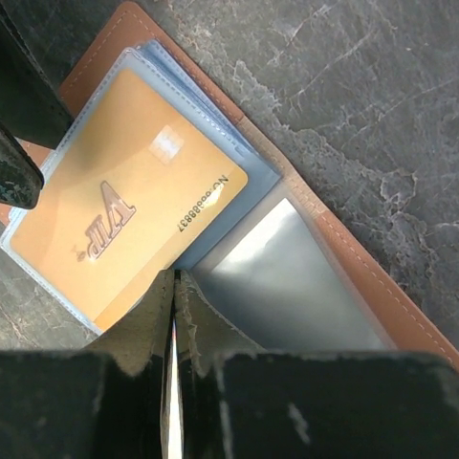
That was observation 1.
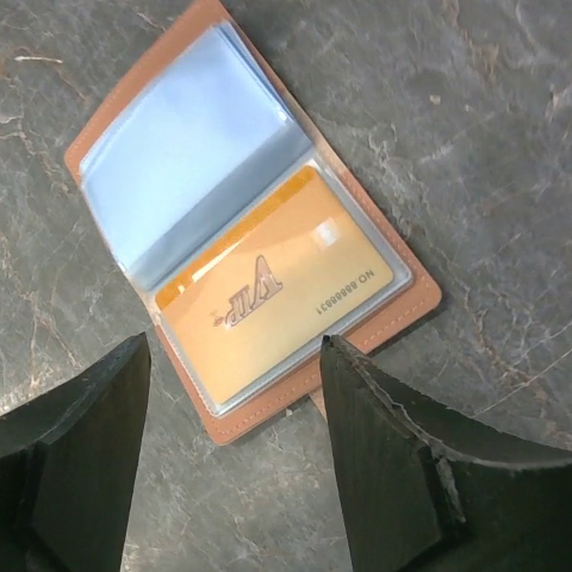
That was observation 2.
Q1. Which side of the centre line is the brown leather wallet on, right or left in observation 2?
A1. Right.

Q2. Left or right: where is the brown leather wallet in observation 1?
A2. Left.

